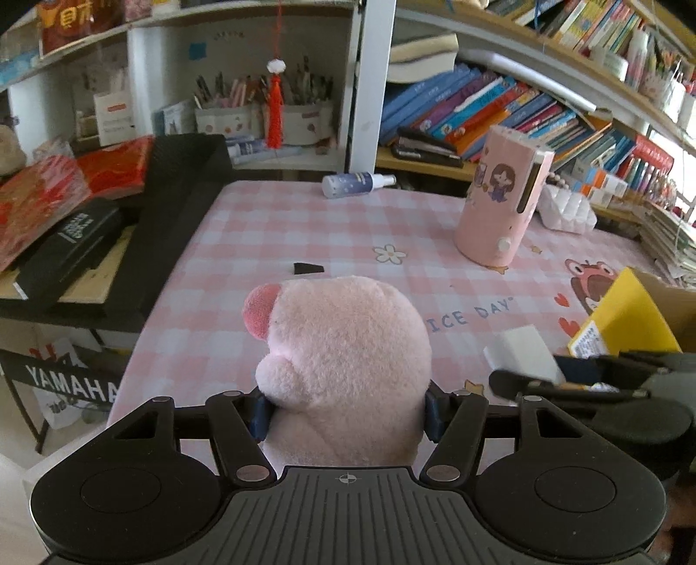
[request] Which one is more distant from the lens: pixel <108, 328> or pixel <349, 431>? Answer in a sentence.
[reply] My answer is pixel <108, 328>.
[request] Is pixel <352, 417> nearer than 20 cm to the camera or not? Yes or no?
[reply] Yes
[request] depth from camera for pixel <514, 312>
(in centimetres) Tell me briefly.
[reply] 33 cm from the camera.
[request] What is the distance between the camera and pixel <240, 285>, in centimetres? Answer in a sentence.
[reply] The depth is 32 cm.
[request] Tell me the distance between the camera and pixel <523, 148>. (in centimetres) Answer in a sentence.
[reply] It's roughly 27 cm from the lens.
